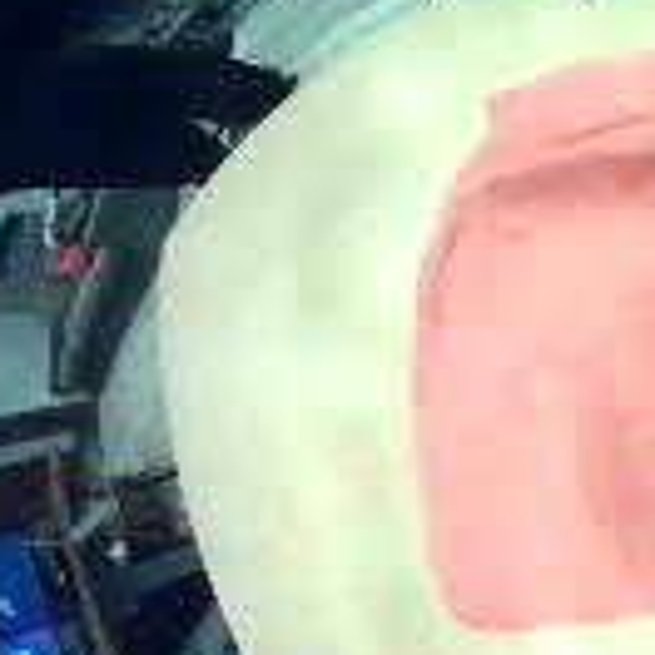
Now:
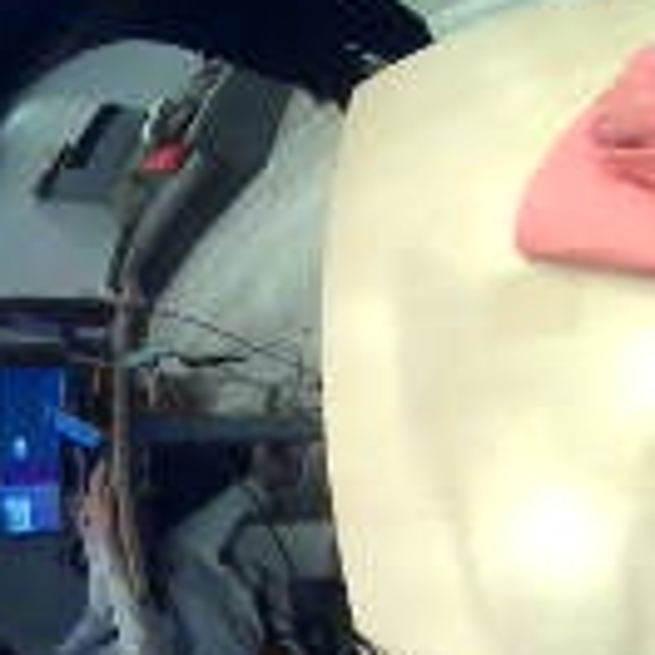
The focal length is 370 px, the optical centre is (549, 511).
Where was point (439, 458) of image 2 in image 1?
out of view
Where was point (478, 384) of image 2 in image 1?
out of view
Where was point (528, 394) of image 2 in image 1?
out of view
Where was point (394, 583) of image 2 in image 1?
out of view
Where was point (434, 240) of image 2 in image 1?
[264, 520]
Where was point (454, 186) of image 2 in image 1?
[258, 441]
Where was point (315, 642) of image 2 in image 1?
out of view
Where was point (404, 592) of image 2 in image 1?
out of view
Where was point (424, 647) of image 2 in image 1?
out of view
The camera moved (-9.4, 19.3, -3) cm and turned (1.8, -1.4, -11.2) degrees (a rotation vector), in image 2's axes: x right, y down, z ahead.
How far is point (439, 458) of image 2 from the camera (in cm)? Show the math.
In image 1: out of view, so can't triangulate
Estimated depth ≈ 27.0 cm
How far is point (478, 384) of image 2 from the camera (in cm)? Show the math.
In image 1: out of view, so can't triangulate
Estimated depth ≈ 25.2 cm
